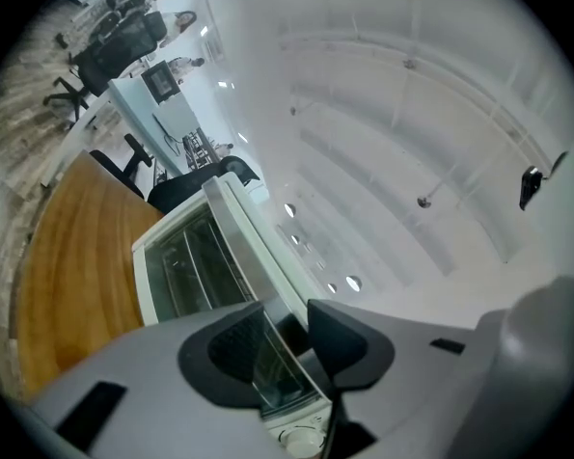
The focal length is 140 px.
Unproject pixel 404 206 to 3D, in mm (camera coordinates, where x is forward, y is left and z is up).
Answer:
(2490, -2395, 464)

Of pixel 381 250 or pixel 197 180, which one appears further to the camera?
pixel 381 250

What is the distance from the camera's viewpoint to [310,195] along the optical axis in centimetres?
524.0

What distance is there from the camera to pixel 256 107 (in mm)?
2857

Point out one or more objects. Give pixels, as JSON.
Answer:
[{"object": "glass door", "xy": [183, 270]}]

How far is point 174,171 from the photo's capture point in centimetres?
71.4

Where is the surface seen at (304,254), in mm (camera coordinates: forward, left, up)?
(6823, -827, -1172)

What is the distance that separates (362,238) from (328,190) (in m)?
1.78

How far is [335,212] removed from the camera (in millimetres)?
4585

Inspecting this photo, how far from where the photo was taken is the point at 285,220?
22.757 feet

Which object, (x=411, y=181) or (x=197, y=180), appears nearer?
(x=197, y=180)

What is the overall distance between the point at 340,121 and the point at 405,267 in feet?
12.60

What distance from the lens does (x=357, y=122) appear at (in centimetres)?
227.2

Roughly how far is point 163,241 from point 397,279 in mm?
4908

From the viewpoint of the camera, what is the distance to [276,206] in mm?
6369

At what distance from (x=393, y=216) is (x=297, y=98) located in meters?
3.63

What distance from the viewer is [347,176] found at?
3.43 m
